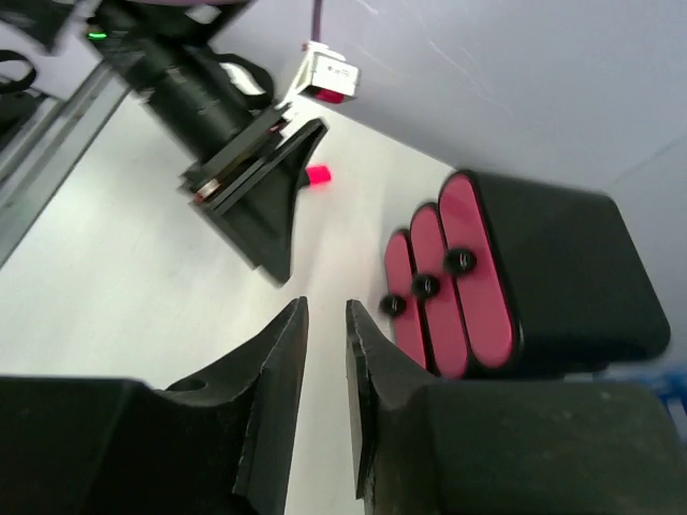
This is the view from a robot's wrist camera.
Answer this for the image: point [309, 135] closer to the camera than point [264, 62]? Reply YES or NO.
=> YES
What's the depth to point [660, 77]? Use cm.
=> approx. 52.1 centimeters
If I'm looking through this camera, how far away is point [290, 35]? Use cm.
=> approx. 57.0 centimeters
Depth-wise, how much farther is point [409, 37] than point [218, 94]? Use cm.
=> approx. 26.4 centimeters
